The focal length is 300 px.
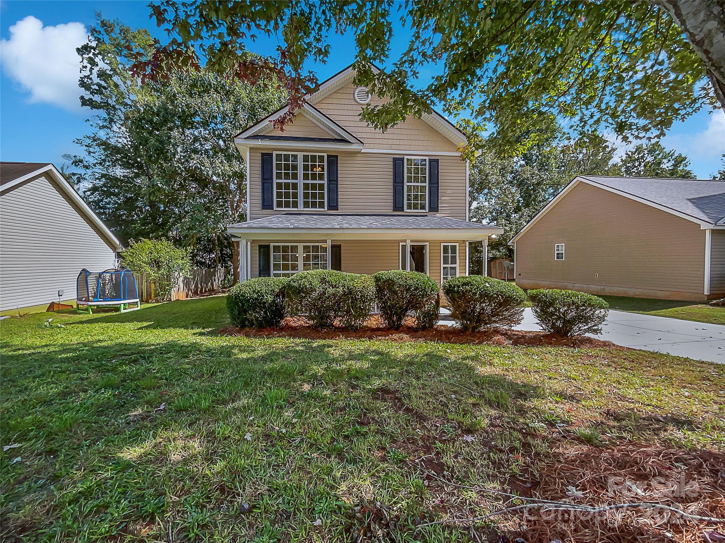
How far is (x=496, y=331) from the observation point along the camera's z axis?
671 centimetres

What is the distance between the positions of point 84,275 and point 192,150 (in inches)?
360

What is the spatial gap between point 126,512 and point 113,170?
24.3 m

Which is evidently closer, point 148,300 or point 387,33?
point 387,33

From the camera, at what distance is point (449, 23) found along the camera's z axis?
3.92m

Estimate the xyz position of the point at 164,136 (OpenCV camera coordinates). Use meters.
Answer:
(-10.61, -7.27, 16.20)

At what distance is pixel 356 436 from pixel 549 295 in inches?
221

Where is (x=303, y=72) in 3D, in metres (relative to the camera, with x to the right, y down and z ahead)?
(-0.87, -2.93, 4.44)

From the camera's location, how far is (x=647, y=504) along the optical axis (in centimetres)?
182

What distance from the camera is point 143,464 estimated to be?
6.91 ft

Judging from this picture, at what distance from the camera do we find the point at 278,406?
3016 millimetres

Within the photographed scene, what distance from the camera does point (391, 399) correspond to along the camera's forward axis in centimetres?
327

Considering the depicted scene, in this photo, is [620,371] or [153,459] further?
[620,371]

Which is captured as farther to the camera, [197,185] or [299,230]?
[197,185]

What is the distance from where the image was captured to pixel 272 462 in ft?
7.11

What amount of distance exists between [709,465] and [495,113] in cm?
556

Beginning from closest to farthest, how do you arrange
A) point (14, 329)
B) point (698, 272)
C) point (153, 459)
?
1. point (153, 459)
2. point (14, 329)
3. point (698, 272)

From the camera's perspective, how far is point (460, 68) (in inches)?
195

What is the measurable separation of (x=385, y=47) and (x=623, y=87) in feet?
13.7

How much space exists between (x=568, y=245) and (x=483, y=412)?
18.3 m

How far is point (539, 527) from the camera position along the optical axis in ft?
5.53

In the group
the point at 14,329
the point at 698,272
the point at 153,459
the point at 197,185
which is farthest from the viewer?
the point at 197,185

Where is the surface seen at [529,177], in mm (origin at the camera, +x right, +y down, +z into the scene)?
(13560, -7658, 24578)
